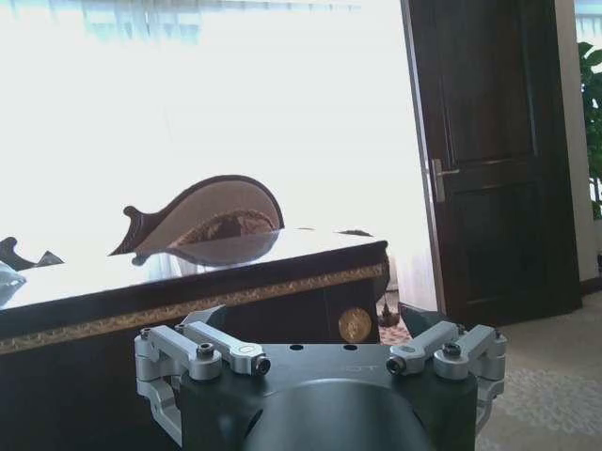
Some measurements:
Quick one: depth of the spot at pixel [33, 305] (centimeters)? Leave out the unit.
34.1

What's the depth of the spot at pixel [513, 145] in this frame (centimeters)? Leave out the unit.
201.4

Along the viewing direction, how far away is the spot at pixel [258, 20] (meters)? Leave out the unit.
2.682

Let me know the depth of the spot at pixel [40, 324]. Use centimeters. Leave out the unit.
34.3

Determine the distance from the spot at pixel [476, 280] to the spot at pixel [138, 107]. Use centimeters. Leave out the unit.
236.0

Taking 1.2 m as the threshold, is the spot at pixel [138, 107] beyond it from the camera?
yes

